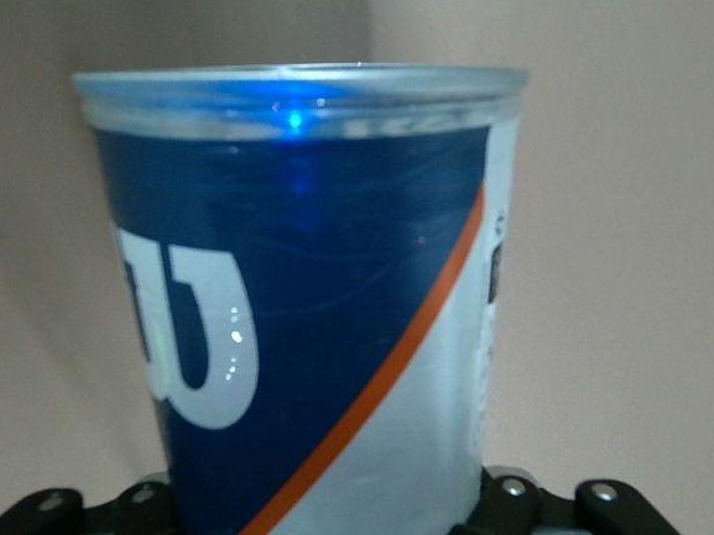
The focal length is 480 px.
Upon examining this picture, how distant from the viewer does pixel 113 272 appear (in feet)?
0.702

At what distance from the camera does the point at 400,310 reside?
10.2 centimetres

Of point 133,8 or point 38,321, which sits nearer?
point 133,8

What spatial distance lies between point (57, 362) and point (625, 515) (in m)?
0.230

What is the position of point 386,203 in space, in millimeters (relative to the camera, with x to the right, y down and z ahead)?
(6, -13, 97)

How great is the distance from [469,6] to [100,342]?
0.724 ft

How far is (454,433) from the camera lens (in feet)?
0.347

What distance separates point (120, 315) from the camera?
0.218 metres

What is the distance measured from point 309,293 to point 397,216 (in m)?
0.025

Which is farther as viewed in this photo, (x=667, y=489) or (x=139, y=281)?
(x=667, y=489)

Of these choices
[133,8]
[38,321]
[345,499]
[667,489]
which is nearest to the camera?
[345,499]

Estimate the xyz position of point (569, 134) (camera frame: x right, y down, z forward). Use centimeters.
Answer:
(9.6, -6.0, 21.1)

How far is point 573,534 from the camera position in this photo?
0.093m

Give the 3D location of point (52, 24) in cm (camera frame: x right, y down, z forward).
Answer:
(-12.3, -9.8, 19.4)

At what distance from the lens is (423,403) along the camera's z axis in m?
0.101

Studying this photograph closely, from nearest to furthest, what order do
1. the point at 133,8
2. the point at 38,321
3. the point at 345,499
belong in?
the point at 345,499
the point at 133,8
the point at 38,321

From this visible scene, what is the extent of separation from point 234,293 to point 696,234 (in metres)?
0.228

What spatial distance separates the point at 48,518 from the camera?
103 mm

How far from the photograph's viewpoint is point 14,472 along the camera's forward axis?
0.232 m

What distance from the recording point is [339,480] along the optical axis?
9.2 centimetres

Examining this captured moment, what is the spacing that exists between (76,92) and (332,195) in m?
0.167

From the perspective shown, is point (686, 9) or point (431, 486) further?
point (686, 9)

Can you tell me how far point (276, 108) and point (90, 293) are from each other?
17.1 centimetres
